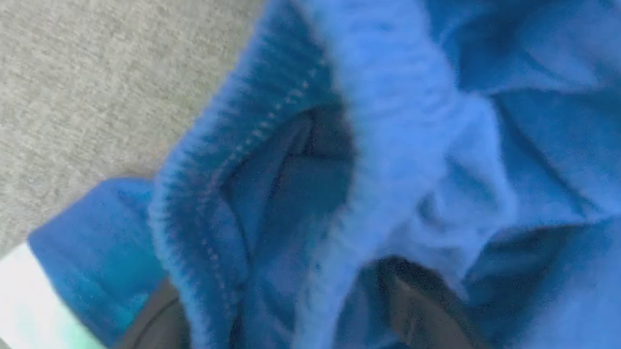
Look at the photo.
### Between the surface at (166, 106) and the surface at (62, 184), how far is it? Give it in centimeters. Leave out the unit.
3.3

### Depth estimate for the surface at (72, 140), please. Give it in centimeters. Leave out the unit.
9.6

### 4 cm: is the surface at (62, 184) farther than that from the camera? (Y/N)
Y

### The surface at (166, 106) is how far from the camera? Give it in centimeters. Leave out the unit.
9.6

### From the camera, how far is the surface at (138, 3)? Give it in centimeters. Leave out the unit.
9.7

